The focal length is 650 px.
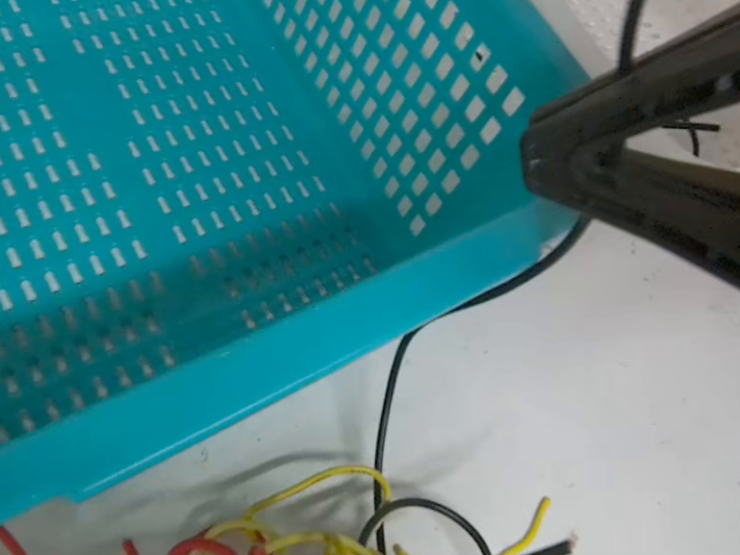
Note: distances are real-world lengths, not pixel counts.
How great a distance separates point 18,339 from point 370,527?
147 millimetres

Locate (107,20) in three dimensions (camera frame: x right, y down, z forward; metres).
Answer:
(-0.129, -0.116, 0.317)

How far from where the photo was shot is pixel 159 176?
0.284 m

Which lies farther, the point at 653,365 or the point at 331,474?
the point at 653,365

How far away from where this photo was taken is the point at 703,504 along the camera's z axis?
291 millimetres

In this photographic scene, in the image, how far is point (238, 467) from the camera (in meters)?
0.236

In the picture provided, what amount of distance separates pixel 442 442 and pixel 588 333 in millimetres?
99

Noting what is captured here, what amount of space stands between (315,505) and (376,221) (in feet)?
0.414

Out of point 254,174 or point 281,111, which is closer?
point 254,174

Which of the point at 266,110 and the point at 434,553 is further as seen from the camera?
the point at 266,110

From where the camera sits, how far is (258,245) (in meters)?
0.282

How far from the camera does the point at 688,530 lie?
282 mm

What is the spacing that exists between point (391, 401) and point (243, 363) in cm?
13.2

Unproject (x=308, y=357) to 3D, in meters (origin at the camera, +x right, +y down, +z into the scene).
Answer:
(-0.015, 0.018, 0.151)

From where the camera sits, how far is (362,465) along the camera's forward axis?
9.90 inches

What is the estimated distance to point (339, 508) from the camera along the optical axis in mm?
241

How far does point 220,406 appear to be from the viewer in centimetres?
14.0
